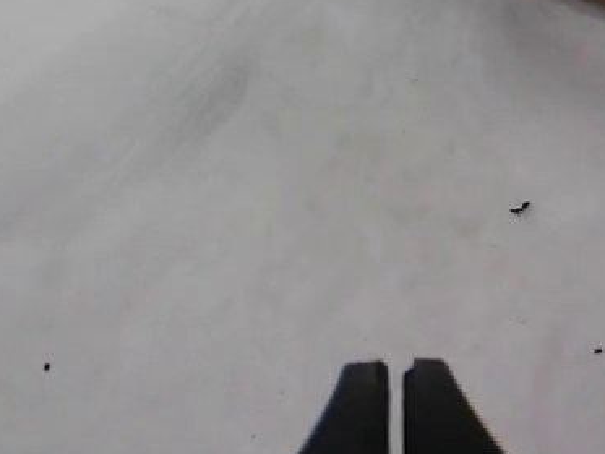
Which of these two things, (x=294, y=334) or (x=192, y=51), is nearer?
(x=294, y=334)

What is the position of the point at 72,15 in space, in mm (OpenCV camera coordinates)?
(-134, -125, 480)

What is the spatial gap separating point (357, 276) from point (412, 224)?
3.5cm

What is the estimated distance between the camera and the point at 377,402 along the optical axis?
0.337 feet

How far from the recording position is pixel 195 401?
0.369 m

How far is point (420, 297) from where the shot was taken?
0.354 metres

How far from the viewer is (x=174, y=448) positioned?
1.193 ft

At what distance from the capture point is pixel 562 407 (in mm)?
320

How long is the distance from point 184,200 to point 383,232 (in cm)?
10.6

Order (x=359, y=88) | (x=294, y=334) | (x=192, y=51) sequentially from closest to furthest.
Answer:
(x=294, y=334)
(x=359, y=88)
(x=192, y=51)

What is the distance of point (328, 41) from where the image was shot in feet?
1.381

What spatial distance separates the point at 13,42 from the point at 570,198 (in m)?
0.333

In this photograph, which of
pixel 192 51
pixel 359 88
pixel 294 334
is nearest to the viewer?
pixel 294 334

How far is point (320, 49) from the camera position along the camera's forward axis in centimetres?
42.0

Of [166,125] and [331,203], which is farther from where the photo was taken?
[166,125]

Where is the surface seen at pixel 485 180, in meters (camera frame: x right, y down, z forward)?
(0.086, -0.021, 0.365)

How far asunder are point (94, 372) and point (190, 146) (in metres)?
0.119

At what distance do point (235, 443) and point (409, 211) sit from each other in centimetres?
12.8

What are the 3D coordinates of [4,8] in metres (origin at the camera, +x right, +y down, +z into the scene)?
(-0.178, -0.132, 0.499)

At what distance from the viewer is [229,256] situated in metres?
0.391

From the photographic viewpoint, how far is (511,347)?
1.096 ft

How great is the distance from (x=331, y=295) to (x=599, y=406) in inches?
4.92

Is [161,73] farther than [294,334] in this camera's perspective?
Yes
